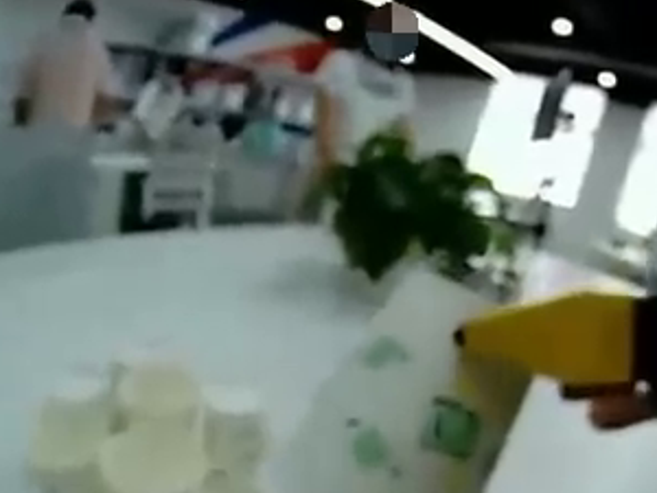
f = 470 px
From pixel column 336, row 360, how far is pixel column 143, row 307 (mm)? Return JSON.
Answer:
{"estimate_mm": 331}
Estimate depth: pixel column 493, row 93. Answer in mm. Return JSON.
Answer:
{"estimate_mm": 5643}
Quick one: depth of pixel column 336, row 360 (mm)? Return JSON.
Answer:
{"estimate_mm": 618}
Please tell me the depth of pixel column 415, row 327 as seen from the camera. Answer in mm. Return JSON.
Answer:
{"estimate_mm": 129}
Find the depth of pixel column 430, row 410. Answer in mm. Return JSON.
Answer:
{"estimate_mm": 117}
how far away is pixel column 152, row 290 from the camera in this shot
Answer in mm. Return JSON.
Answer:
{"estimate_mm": 784}
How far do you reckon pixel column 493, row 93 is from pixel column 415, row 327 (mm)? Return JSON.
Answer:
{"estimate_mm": 6215}
